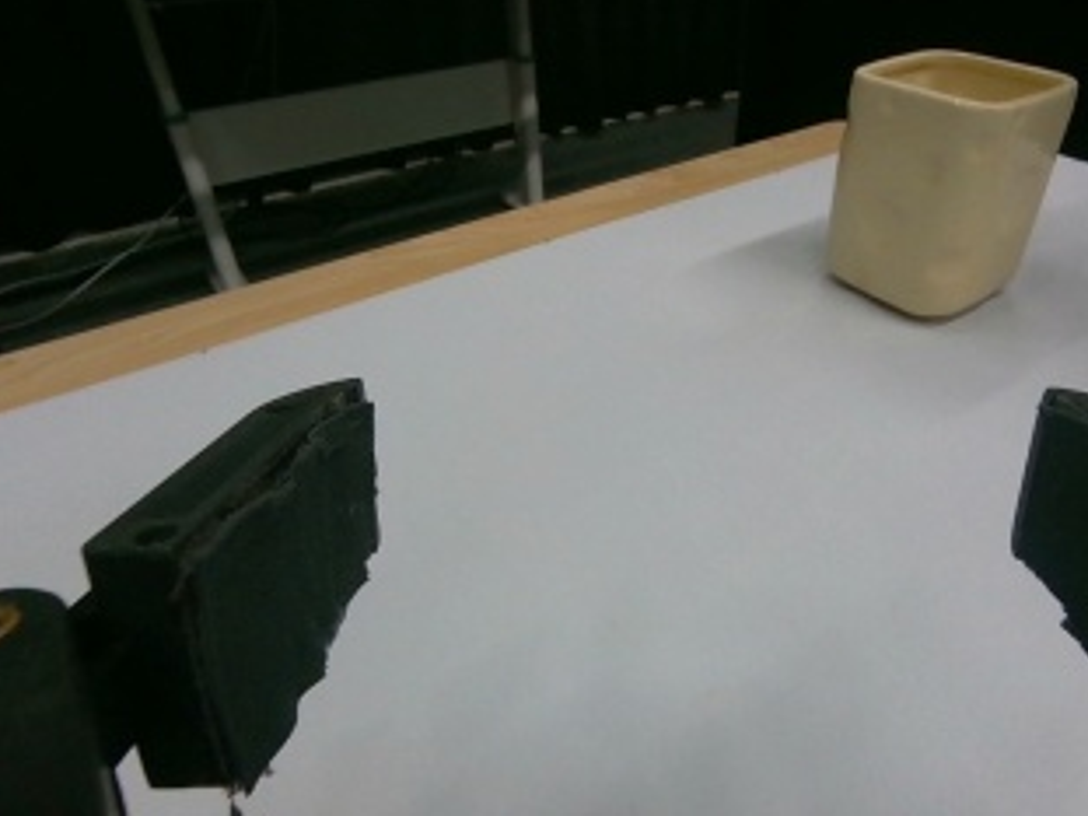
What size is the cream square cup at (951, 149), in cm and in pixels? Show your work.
True span ≈ 14.0 cm
Endpoints: (916, 312), (972, 52)
Span in the image = sqrt((972 - 916)^2 + (312 - 52)^2) = 266 px
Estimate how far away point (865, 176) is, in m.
0.374
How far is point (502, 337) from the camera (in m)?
0.380
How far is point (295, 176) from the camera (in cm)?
206.6
